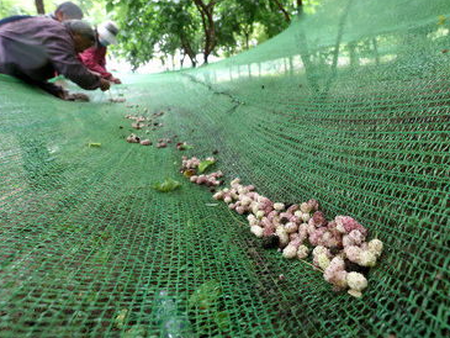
Q1. How far away does the purple shirt sit from the point where this was shot? I need it in meters.
A1. approximately 1.89 m

Q2. How far apart, point to point, are the purple shirt located at column 30, row 52 and the person wearing white cap located at column 101, row 51? I need it in meters.
A2. approximately 1.42 m

Q3. depth of the person wearing white cap located at column 101, row 51
I need it in meters.
A3. approximately 3.24 m

Q4. Tell me how far into the scene point column 0, row 36 sits, measured from the camera. I need it in meters.
A4. approximately 1.86 m

Q5. Compute the depth of point column 363, row 258 in camera coordinates. I need it in meters.
A5. approximately 0.83 m

Q6. So how far is point column 363, row 258 from point column 0, row 36? I need it in meters.
A6. approximately 2.22 m

Q7. camera to point column 26, row 49 distance pls
I need it in meters.
A7. approximately 1.88 m

